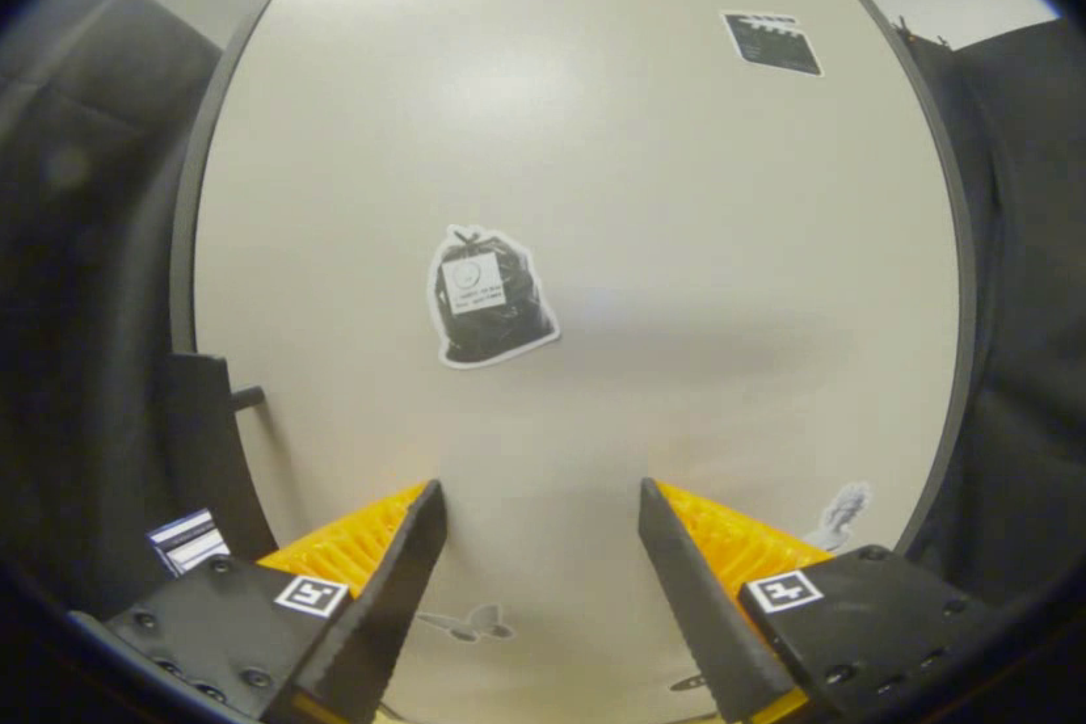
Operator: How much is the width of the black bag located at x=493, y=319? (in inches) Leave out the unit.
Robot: 1.2
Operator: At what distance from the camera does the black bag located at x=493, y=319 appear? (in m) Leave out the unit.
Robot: 0.124
